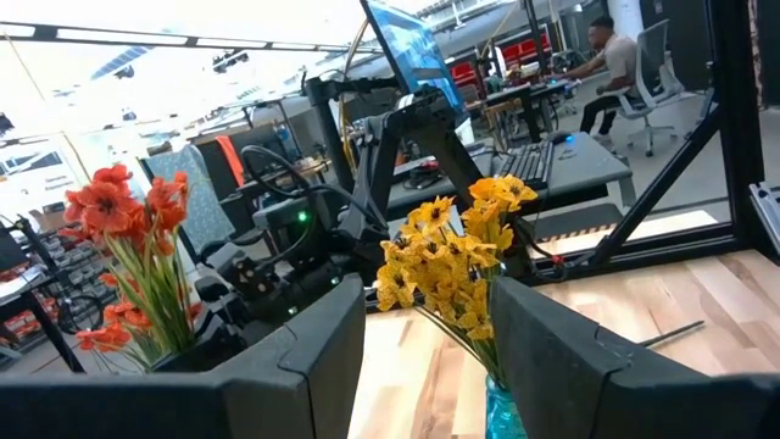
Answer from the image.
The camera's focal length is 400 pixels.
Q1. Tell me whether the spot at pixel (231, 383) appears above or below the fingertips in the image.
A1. below

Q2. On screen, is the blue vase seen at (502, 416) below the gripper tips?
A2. yes

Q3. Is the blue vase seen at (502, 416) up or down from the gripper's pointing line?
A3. down

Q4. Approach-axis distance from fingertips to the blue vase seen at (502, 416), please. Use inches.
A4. ~7.2 inches

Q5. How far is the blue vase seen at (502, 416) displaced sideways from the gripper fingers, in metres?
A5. right: 0.090 metres

